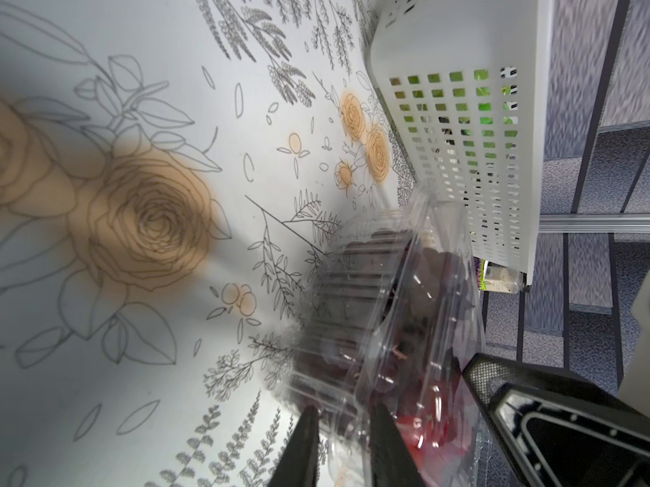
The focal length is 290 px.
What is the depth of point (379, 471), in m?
0.072
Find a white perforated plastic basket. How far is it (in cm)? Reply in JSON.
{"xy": [459, 46], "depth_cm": 15.6}
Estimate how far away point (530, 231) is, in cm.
24.8
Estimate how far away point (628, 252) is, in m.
0.700
